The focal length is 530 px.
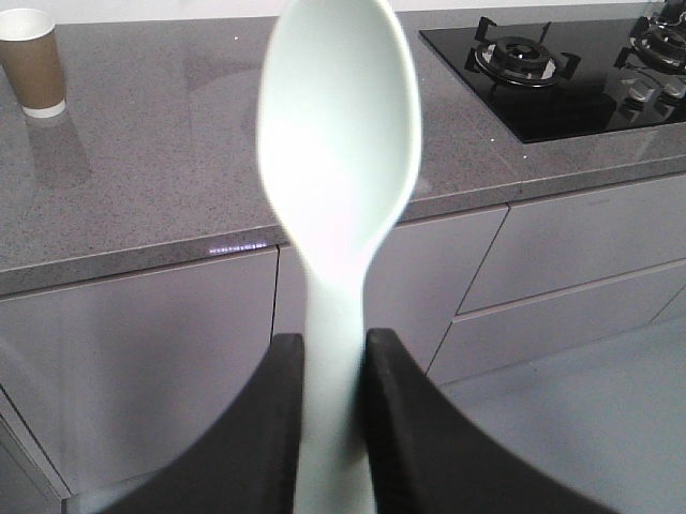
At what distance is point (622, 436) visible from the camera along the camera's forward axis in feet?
4.759

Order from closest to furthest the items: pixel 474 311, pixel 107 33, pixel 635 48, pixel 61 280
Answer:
pixel 61 280, pixel 107 33, pixel 474 311, pixel 635 48

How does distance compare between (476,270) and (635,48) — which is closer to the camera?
(476,270)

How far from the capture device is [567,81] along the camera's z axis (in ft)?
3.479

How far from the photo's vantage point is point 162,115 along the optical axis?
0.831 meters

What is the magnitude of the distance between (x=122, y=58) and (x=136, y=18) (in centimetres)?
14.7

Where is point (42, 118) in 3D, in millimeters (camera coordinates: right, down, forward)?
(-421, -165, 790)

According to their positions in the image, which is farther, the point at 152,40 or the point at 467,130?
the point at 152,40

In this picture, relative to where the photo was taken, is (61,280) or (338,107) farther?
(61,280)

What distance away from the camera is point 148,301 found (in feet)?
2.392

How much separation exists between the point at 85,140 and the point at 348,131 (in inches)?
28.70

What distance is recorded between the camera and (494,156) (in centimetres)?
86.1

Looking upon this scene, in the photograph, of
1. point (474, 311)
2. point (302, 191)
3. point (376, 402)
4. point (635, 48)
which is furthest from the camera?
point (635, 48)

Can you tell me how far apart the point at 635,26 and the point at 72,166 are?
4.230 ft

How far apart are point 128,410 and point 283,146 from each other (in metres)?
0.871

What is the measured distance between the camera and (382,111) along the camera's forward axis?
13.8 centimetres

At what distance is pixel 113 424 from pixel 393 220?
3.031 feet

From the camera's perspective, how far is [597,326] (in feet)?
4.746

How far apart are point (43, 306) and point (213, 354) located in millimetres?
284

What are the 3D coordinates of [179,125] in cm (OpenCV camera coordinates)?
(-23.0, -16.1, 81.9)

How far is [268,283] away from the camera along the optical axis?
31.39 inches

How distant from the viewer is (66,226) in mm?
655

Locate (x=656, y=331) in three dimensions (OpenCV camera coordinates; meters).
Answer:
(1.049, 0.325, 1.723)
